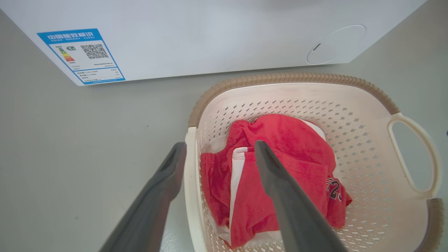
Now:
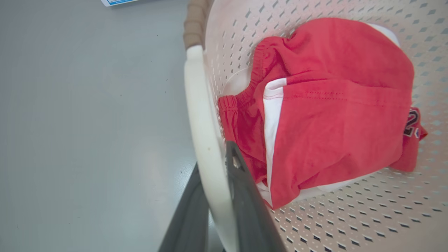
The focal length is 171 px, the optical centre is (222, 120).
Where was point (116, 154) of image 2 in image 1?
out of view
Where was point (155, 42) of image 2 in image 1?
[146, 125]
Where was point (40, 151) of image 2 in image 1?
out of view
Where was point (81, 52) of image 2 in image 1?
[44, 128]
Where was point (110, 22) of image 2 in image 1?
[94, 94]
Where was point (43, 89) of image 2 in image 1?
out of view
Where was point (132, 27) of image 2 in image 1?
[121, 103]
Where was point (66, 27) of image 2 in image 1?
[37, 92]
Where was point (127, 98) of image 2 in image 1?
[87, 204]
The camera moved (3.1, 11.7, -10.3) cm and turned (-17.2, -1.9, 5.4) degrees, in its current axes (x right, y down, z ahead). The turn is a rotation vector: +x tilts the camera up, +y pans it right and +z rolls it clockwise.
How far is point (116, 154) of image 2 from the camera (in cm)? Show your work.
Same point in image 1: out of view, so can't triangulate
Estimated depth ~ 33.4 cm
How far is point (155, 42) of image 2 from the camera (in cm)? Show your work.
Same point in image 1: (146, 125)
Lens distortion: small
With the camera's turn undone = (146, 125) rotated by (17.2, 1.9, -5.4) degrees = (149, 80)
Parallax in y = 80 - 42 = 38 px
Pixels from centre = 80 - 120 = -40 px
Depth = (focal length * move down - pixels from centre * move ahead) / parallax = (171 * 11.7 - (-40) * (-10.3)) / 38 = (2000.7 - 412) / 38 = 1588.7 / 38 = 41.8 cm
